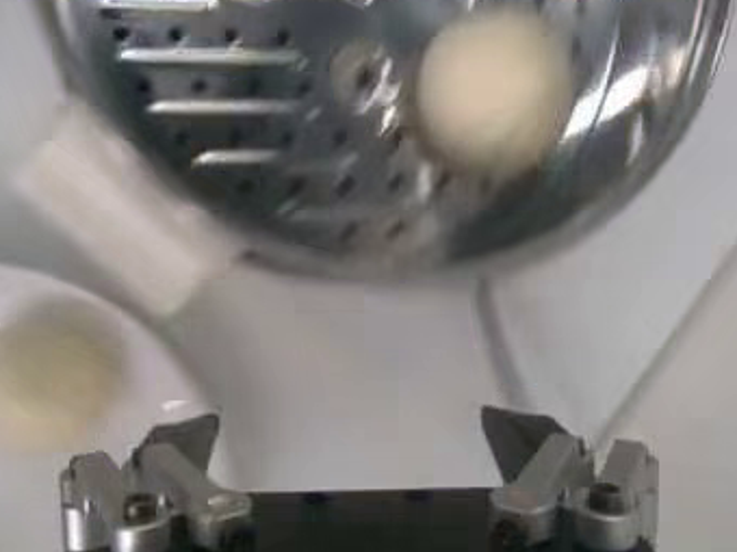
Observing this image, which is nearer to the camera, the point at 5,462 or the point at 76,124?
the point at 76,124

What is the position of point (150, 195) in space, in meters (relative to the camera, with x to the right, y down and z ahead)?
(-0.082, -0.030, 0.266)

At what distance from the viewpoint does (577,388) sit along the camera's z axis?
21.30 inches

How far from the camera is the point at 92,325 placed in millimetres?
430

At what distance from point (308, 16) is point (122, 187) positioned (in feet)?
0.43

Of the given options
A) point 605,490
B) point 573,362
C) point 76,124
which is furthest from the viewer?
point 573,362

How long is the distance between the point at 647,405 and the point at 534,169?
30.0cm

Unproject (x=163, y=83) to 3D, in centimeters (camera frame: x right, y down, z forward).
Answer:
(-9.3, -8.7, 31.9)

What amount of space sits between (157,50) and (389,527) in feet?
0.81

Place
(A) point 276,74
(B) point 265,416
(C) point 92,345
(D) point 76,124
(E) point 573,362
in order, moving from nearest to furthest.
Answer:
(D) point 76,124 → (A) point 276,74 → (C) point 92,345 → (B) point 265,416 → (E) point 573,362

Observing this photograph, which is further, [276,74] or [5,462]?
[5,462]

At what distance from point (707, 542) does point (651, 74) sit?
41.3 cm

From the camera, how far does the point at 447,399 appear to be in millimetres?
514

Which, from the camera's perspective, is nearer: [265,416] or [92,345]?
[92,345]

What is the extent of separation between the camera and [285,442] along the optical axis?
484mm

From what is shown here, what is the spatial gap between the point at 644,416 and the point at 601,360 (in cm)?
5.6

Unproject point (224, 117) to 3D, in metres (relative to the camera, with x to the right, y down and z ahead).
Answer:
(-0.067, -0.073, 0.327)

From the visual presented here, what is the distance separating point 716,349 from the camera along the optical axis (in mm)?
568

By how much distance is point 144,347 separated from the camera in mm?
438

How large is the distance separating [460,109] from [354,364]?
0.746 ft

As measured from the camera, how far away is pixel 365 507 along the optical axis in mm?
159

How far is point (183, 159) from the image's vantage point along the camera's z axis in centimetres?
32.2

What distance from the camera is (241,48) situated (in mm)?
328
